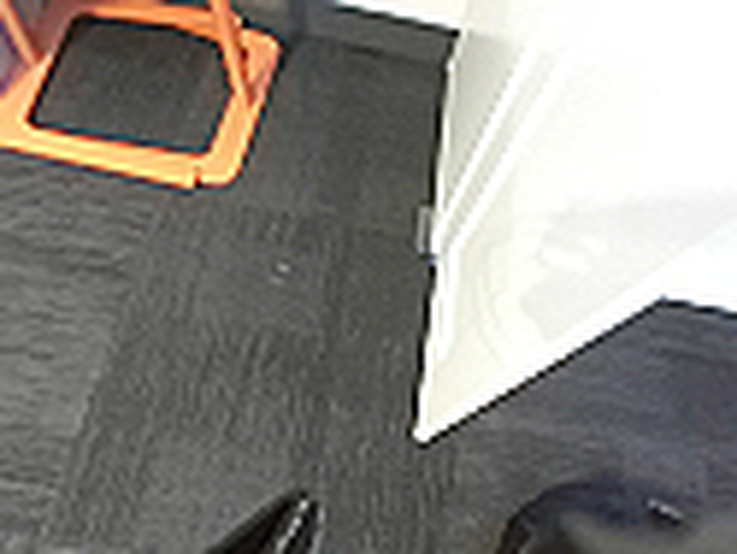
Prompt: Farther one, the point at x=203, y=303 or the point at x=397, y=109?
Response: the point at x=397, y=109

Prompt: Let me know whether the point at x=150, y=97 is farther from the camera than 59 centimeters. Return a boolean.
Response: true

Prompt: 250 centimeters — is the point at x=114, y=61 closer than that to the camera? Return a boolean.
Response: true

Prompt: How far away does the point at x=303, y=397 sit from the point where this was shot?
Response: approximately 91.6 centimeters

Prompt: How far does the point at x=397, y=173 lie from the point of view of this shot?
Response: approximately 113.8 centimeters

